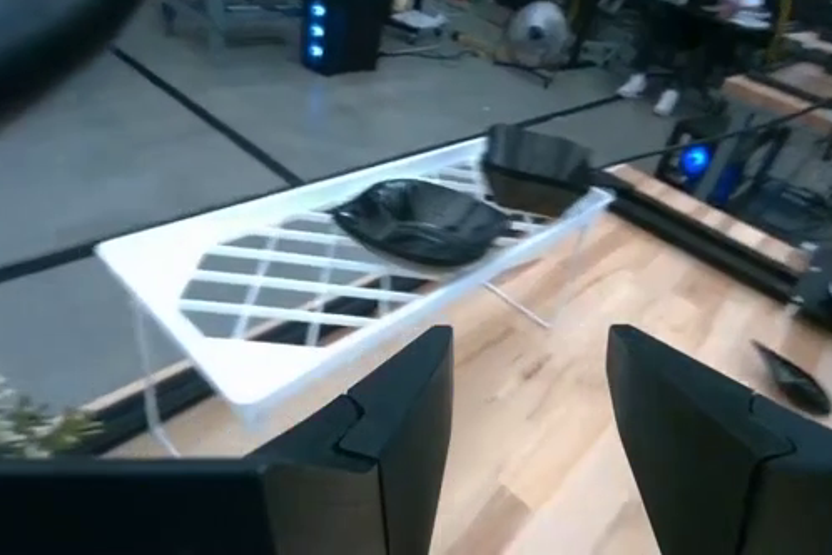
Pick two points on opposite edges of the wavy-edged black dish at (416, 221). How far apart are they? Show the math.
True size ≈ 10.0 cm
Opposite edges: (344, 202), (490, 246)
Size in the image = √((490 - 344)² + (246 - 202)²) = 152 px
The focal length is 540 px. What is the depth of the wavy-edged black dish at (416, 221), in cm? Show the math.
Depth = focal length · true size / size in the image = 540 · 10.0 / 152 = 35.5 cm
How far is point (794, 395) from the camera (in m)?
0.551
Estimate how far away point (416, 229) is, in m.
0.349
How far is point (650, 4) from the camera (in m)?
4.260
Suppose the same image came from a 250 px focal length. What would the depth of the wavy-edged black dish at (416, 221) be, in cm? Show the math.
Depth = focal length · true size / size in the image = 250 · 10.0 / 152 = 16.4 cm
